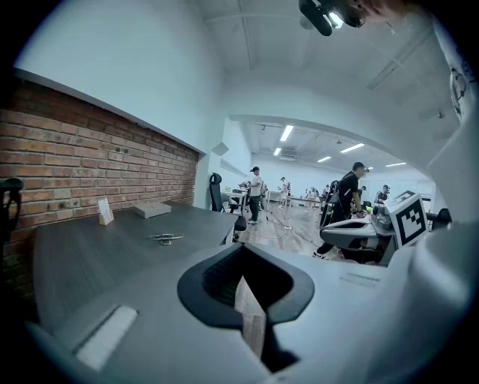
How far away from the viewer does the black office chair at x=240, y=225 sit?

~152.7 centimetres

